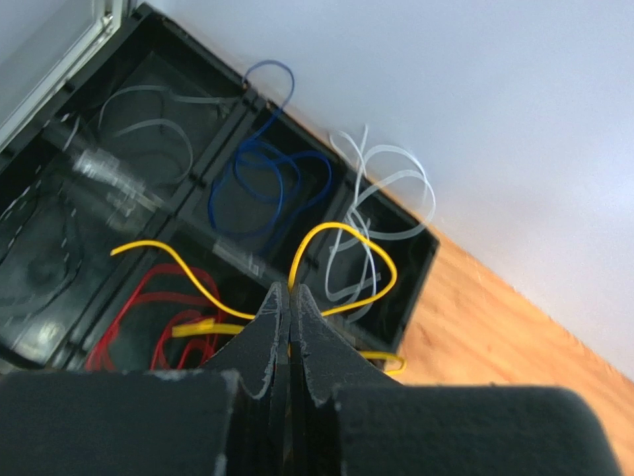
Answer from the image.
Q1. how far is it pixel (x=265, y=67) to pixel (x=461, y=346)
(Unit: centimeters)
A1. 41.7

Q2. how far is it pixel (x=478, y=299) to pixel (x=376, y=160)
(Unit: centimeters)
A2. 24.3

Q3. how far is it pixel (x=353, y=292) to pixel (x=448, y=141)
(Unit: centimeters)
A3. 18.9

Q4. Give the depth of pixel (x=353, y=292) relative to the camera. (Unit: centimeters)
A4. 49.1

